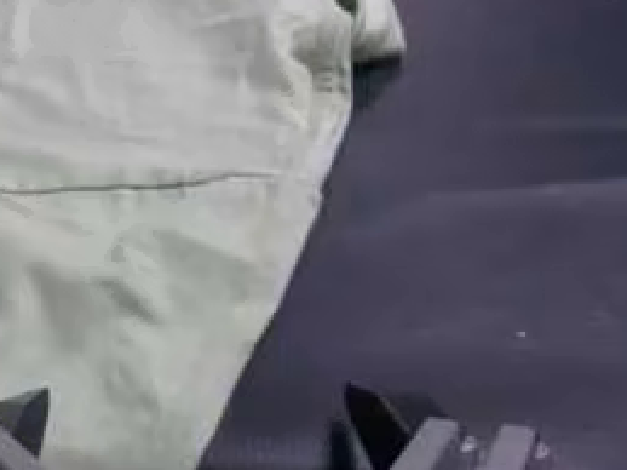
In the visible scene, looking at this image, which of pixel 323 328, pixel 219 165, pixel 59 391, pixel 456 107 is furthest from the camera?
pixel 456 107

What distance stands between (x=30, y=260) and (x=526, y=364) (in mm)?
162

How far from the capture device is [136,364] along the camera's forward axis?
0.24m

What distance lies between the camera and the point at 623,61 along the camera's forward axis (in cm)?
37.4

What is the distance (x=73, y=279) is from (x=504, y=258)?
0.15 m

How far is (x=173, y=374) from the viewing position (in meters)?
0.24

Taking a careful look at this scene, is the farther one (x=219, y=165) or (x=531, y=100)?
(x=531, y=100)

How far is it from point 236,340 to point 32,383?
0.213 ft

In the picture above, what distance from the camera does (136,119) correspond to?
1.045 feet

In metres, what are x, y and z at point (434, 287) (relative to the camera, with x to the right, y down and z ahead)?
(0.039, 0.017, 0.279)

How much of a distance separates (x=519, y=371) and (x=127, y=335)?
12.0 cm

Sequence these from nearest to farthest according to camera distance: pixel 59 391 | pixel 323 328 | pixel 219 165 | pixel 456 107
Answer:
pixel 59 391 → pixel 323 328 → pixel 219 165 → pixel 456 107

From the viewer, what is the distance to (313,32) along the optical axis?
0.35m

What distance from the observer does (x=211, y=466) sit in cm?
22.8

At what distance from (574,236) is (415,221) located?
0.05 m

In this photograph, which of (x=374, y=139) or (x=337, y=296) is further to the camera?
(x=374, y=139)

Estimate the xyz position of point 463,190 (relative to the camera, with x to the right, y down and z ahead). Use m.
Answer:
(0.054, -0.017, 0.312)

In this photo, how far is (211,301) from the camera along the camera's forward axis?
0.26 m

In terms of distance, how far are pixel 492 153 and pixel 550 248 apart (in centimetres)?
5.0

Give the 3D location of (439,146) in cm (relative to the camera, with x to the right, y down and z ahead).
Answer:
(4.8, -3.5, 32.9)

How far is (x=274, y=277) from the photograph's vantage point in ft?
0.89

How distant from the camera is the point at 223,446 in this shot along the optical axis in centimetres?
23.2

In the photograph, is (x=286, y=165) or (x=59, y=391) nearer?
(x=59, y=391)
